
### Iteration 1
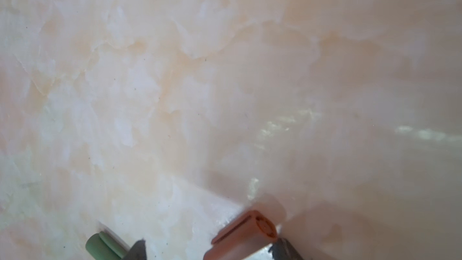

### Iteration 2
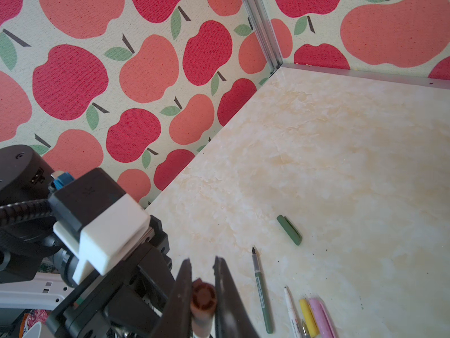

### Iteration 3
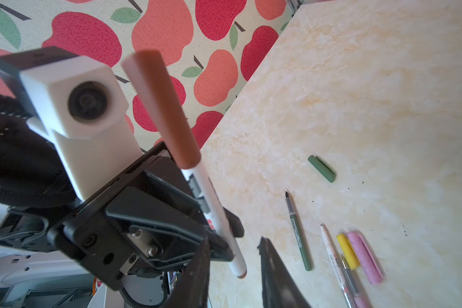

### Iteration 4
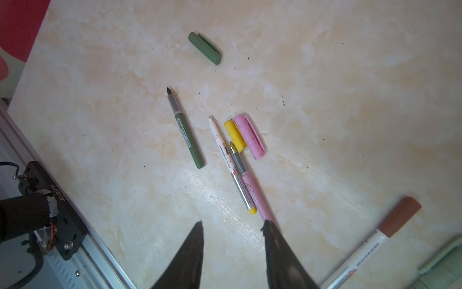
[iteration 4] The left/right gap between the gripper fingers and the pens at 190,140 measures 6 cm to the left.
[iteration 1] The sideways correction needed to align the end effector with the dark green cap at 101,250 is 8 cm to the left.
